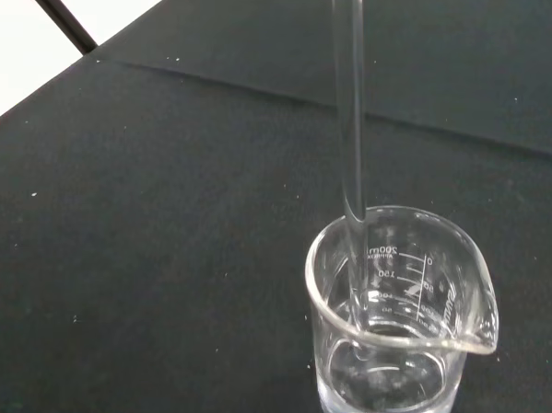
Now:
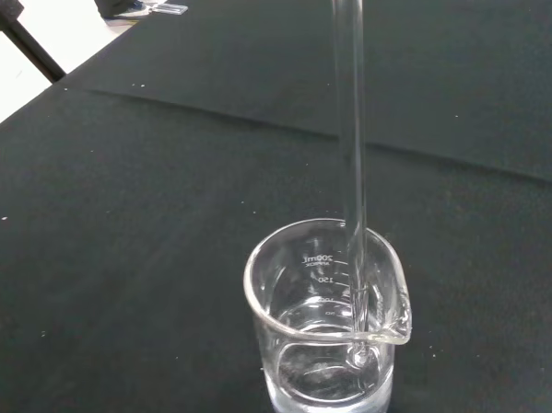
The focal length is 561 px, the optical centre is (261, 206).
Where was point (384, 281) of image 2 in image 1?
[463, 279]
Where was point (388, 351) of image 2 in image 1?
[460, 357]
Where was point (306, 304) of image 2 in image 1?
[364, 298]
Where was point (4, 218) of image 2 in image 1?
[33, 194]
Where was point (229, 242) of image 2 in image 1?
[271, 227]
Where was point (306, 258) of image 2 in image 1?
[368, 249]
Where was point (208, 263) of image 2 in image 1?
[249, 249]
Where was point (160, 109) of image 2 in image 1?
[196, 85]
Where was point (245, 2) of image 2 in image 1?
out of view
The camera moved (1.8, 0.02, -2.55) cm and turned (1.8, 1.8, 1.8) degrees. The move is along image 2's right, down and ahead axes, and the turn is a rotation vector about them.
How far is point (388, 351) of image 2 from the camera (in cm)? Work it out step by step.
Same point in image 1: (460, 357)
Lens distortion: small
Corrected for the turn = (460, 357) rotated by (-1.8, -1.8, -1.8) degrees = (447, 368)
Parallax in x = 447 - 388 = 59 px
Pixels from centre = 447 - 261 = 186 px
Depth = (focal length * move right - pixels from centre * move ahead) / parallax = (561 * 1.8 - 186 * (-2.55)) / 59 = (1009.8 - (-474.3)) / 59 = 1484.1 / 59 = 25.2 cm
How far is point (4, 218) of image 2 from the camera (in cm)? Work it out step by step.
Same point in image 1: (33, 194)
Lens distortion: small
Corrected for the turn = (33, 194) rotated by (-1.8, -1.8, -1.8) degrees = (12, 219)
Parallax in x = 12 - 4 = 8 px, too small to triangulate
Depth: about 43.6 cm
